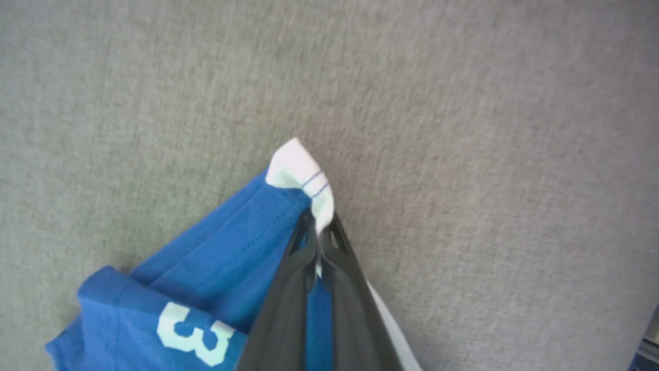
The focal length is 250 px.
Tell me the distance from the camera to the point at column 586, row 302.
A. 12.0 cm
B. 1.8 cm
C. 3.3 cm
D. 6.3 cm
A. 12.0 cm
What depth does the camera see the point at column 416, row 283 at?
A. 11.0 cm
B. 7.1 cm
A. 11.0 cm
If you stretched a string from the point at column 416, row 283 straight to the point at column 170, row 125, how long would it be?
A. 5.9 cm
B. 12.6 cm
B. 12.6 cm
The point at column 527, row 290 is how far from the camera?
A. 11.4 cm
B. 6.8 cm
A. 11.4 cm
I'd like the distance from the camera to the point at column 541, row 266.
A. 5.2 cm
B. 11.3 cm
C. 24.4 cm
B. 11.3 cm
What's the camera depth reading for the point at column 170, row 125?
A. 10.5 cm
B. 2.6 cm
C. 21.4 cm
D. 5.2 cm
A. 10.5 cm
